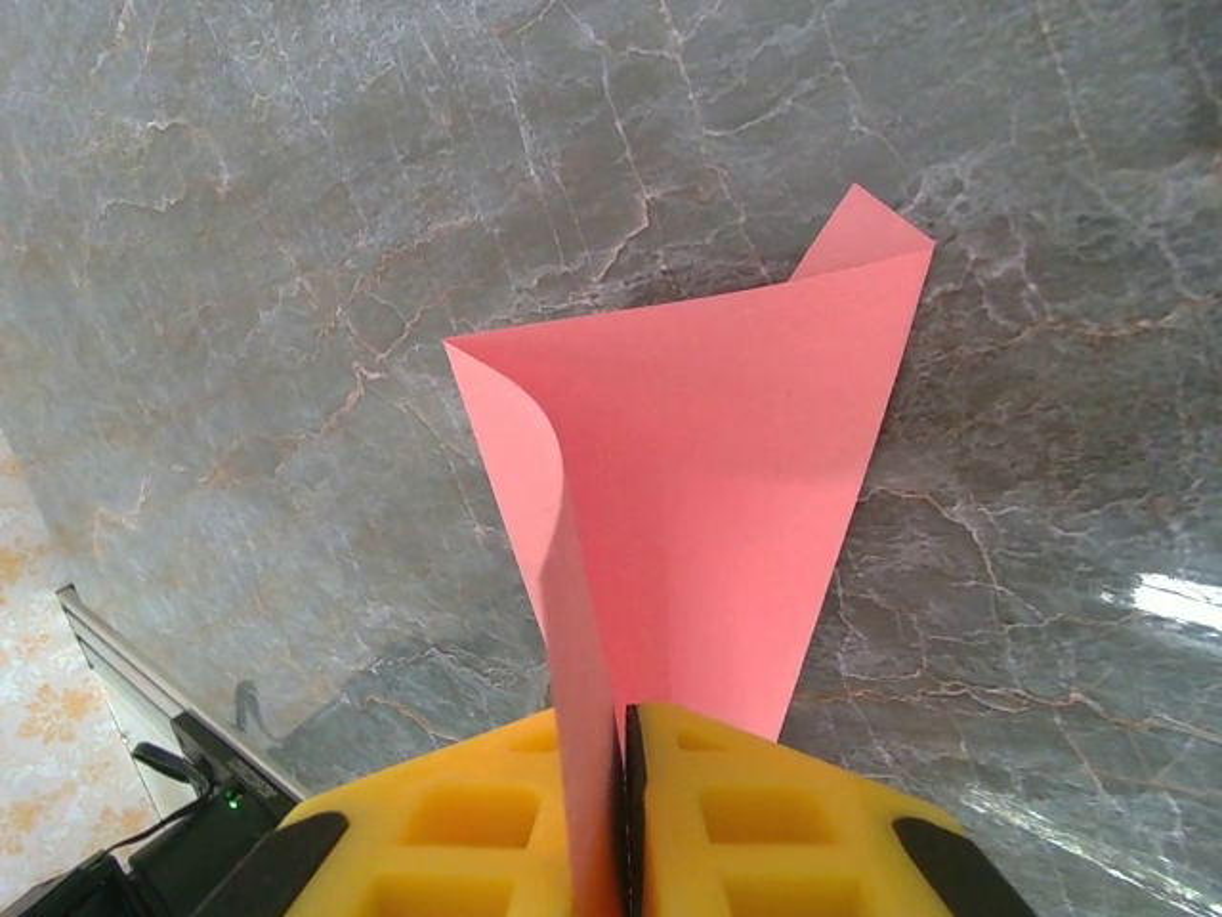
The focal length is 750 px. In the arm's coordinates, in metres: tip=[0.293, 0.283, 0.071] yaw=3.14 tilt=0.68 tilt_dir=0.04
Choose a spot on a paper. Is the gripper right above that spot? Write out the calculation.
Paper: pixel (676, 449)
Going straight down, the gripper lands at: (805, 551)
Gap right in the image ≈ -0.025 m
Gap up in the image ≈ 0.014 m
Image right, in the arm's axes = (cos(yaw), sin(yaw)) = (cos(3.14), sin(3.14)) = (-1.000, 0.002)
Image up, in the arm's axes = (-sin(yaw), cos(yaw)) = (-0.002, -1.000)
Move = gap right × image right + gap up × image up = -0.025 × (-1.000, 0.002) + 0.014 × (-0.002, -1.000) = (0.025, -0.014) m
Target = tip + move = (0.293, 0.283) + (0.025, -0.014) = (0.318, 0.269) m
Length of the move = √(0.025² + (-0.014)²) = 0.029 m
Lined up (within 0.02 m)? 0.029 ≥ 0.02, so no
